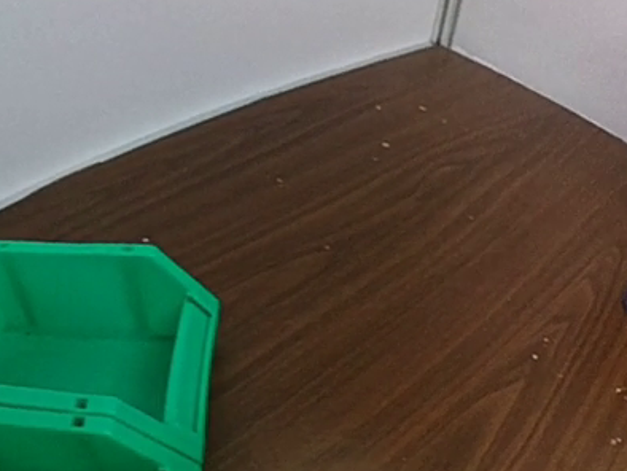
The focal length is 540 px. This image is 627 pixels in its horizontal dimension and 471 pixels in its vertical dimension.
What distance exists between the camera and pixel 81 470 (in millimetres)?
254

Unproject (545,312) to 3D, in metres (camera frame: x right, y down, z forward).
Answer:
(0.193, 0.063, 0.414)

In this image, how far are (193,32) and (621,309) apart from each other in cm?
51.5

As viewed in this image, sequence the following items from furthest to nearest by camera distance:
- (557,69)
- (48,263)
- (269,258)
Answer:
(557,69) → (269,258) → (48,263)

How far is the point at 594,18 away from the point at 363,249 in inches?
21.52

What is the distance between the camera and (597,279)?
449mm

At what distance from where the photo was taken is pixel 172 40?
538 mm

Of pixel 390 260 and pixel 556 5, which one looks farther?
pixel 556 5

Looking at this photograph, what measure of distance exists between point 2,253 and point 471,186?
43.5 cm

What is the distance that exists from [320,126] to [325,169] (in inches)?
3.34

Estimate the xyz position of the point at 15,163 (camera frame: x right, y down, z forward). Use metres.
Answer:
(-0.298, -0.076, 0.477)

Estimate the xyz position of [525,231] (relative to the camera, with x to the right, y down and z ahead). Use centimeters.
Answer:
(20.5, -0.6, 49.0)

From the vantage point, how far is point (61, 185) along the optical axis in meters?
0.490

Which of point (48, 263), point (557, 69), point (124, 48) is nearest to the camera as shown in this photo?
point (48, 263)

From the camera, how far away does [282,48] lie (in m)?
0.656

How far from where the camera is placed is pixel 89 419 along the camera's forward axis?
0.232m

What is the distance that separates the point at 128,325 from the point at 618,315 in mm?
403

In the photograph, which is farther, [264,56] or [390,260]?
[264,56]

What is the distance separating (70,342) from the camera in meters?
0.355

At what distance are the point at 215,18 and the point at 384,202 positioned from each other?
28.2 cm

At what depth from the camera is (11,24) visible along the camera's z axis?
1.325 feet

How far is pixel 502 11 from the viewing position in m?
0.785

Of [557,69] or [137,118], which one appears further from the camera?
[557,69]
